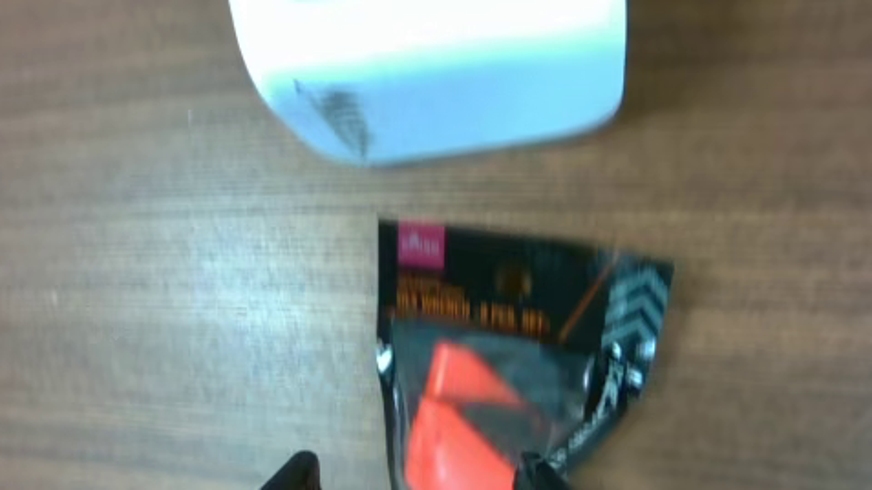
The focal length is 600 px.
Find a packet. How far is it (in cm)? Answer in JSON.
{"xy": [521, 317], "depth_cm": 16.6}
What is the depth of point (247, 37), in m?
0.143
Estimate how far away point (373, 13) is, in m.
0.133
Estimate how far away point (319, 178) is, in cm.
20.2
